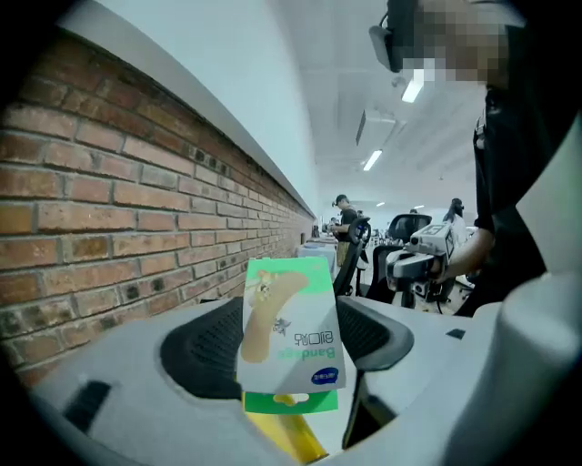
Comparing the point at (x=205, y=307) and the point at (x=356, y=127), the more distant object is the point at (x=356, y=127).
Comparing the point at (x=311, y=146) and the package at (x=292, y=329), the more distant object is the point at (x=311, y=146).
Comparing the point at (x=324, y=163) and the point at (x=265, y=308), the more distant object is the point at (x=324, y=163).
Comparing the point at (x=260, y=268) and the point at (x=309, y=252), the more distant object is the point at (x=309, y=252).
